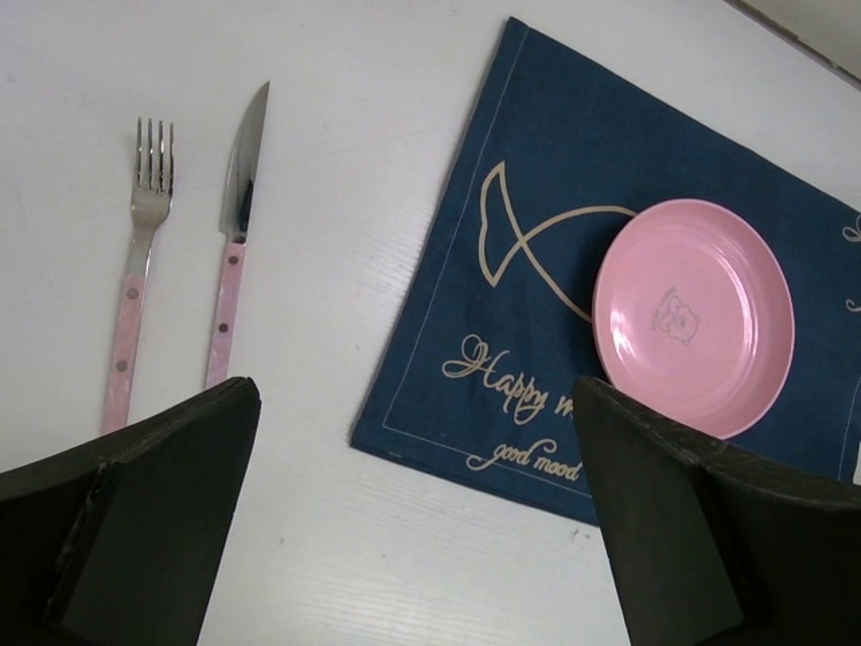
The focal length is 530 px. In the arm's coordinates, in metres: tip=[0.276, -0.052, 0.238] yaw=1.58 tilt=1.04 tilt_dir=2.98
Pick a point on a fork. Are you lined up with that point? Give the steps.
Fork: at (154, 167)
Spot straight below the gripper: (335, 395)
Offset right in the picture ≈ -0.123 m
Offset up in the picture ≈ 0.149 m
Picture right, in the arm's axes = (cos(yaw), sin(yaw)) = (cos(1.58), sin(1.58)) = (-0.009, 1.000)
Picture up, in the arm's axes = (-sin(yaw), cos(yaw)) = (-1.000, -0.009)
Move = offset right × picture right + offset up × picture up = -0.123 × (-0.009, 1.000) + 0.149 × (-1.000, -0.009) = (-0.148, -0.124) m
Goal = tip + move = (0.276, -0.052) + (-0.148, -0.124) = (0.128, -0.176) m
Length of the move = √((-0.148)² + (-0.124)²) = 0.193 m
Lined up (within 0.02 m)? 0.193 ≥ 0.02, so no
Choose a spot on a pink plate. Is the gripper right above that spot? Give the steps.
Pink plate: at (692, 312)
Spot straight below the gripper: (335, 395)
Offset right in the picture ≈ 0.300 m
Offset up in the picture ≈ 0.070 m
Picture right, in the arm's axes = (cos(yaw), sin(yaw)) = (cos(1.58), sin(1.58)) = (-0.009, 1.000)
Picture up, in the arm's axes = (-sin(yaw), cos(yaw)) = (-1.000, -0.009)
Move = offset right × picture right + offset up × picture up = 0.300 × (-0.009, 1.000) + 0.070 × (-1.000, -0.009) = (-0.073, 0.299) m
Goal = tip + move = (0.276, -0.052) + (-0.073, 0.299) = (0.203, 0.247) m
Length of the move = √((-0.073)² + 0.299²) = 0.308 m
Lined up (within 0.02 m)? 0.308 ≥ 0.02, so no
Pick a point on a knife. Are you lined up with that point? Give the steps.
Knife: at (246, 147)
Spot straight below the gripper: (335, 395)
Offset right in the picture ≈ -0.065 m
Offset up in the picture ≈ 0.171 m
Picture right, in the arm's axes = (cos(yaw), sin(yaw)) = (cos(1.58), sin(1.58)) = (-0.009, 1.000)
Picture up, in the arm's axes = (-sin(yaw), cos(yaw)) = (-1.000, -0.009)
Move = offset right × picture right + offset up × picture up = -0.065 × (-0.009, 1.000) + 0.171 × (-1.000, -0.009) = (-0.170, -0.067) m
Goal = tip + move = (0.276, -0.052) + (-0.170, -0.067) = (0.106, -0.119) m
Length of the move = √((-0.170)² + (-0.067)²) = 0.183 m
Lined up (within 0.02 m)? 0.183 ≥ 0.02, so no
